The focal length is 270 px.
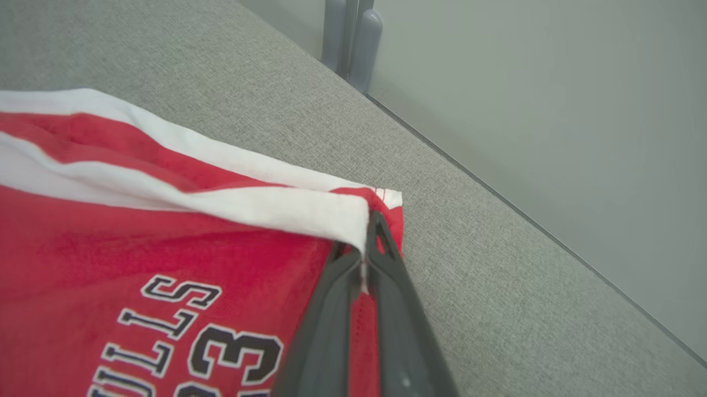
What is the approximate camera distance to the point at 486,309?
160 millimetres

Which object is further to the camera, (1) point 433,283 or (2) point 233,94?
(2) point 233,94

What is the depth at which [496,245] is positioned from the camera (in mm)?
172

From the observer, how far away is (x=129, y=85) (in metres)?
0.168

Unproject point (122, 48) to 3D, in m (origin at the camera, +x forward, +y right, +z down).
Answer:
(0.178, -0.155, -0.101)

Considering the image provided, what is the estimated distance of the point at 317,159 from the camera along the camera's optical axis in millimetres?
177

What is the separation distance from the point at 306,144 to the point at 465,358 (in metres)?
0.156

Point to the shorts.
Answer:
[138,231]

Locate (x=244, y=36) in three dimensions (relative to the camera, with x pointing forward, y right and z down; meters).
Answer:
(0.207, -0.082, -0.123)

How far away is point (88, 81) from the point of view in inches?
6.40

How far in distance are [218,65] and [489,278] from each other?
0.231 meters

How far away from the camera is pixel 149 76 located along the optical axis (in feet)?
0.569

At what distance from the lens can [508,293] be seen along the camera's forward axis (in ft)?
0.549

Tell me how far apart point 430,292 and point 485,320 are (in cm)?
3.7

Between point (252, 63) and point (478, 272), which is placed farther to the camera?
point (252, 63)

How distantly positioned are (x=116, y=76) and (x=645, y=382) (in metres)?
0.383

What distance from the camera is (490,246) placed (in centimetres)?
17.2
